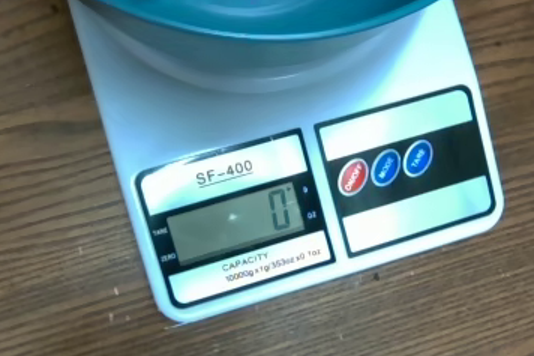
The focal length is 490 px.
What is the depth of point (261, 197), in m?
0.195
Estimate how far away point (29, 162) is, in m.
0.204
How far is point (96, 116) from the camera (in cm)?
20.8
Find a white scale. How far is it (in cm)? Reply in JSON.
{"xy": [299, 182], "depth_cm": 19.6}
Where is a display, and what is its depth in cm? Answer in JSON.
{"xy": [255, 218], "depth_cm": 19.5}
